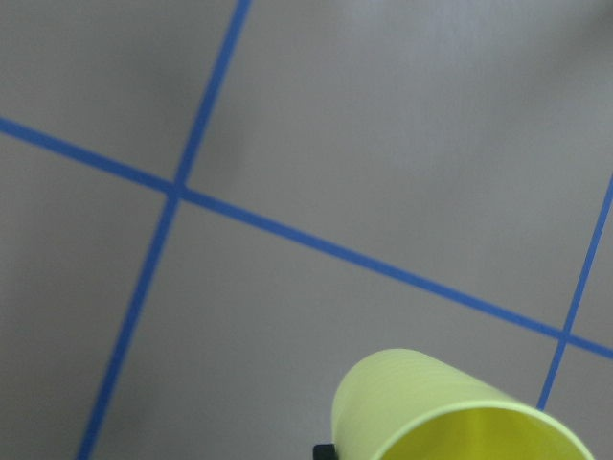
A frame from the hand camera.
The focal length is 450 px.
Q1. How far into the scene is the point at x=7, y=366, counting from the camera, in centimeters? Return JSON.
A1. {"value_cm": 32.1}

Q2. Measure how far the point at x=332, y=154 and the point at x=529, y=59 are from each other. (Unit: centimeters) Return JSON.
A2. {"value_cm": 21.1}

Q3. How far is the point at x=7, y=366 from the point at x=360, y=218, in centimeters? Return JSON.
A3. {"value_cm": 29.1}

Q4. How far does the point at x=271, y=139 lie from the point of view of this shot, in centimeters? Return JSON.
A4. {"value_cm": 35.7}

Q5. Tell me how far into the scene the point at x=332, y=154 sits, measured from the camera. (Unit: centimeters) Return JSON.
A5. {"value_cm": 37.1}

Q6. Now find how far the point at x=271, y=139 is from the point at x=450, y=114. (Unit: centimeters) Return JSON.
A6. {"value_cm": 16.3}

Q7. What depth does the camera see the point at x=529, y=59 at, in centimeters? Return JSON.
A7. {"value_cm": 41.1}

